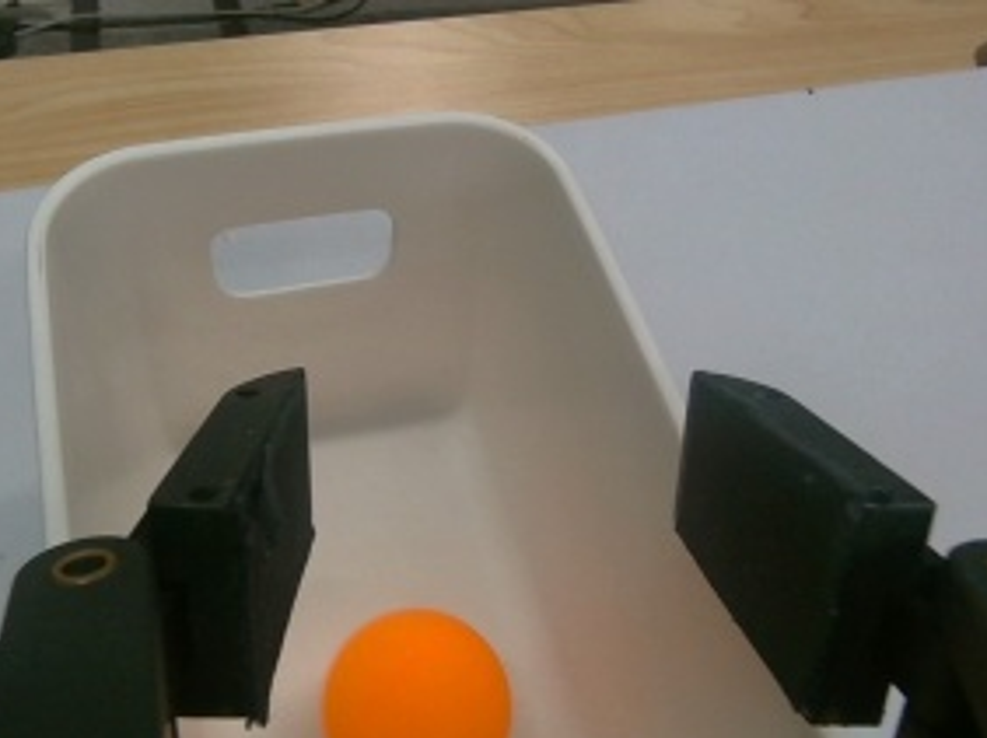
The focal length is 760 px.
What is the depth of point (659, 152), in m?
0.30
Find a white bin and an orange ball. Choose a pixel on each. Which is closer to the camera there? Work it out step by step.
White bin: at (495, 400), depth ≈ 20.2 cm
Orange ball: at (418, 708), depth ≈ 17.0 cm
Compare the depths: 17.0 < 20.2
Closer to the camera: orange ball
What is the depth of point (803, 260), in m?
0.28
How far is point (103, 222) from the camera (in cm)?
14.6
